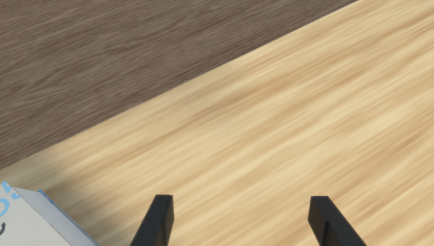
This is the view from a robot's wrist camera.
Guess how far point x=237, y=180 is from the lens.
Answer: Maybe 17.7 cm.
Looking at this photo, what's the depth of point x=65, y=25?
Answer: Maybe 102.7 cm.
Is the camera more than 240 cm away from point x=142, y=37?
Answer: no
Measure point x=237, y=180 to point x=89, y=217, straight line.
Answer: roughly 9.9 cm
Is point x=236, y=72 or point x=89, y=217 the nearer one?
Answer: It looks like point x=89, y=217 is nearer.
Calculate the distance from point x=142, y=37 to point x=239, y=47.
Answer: It comes to 37.9 cm.
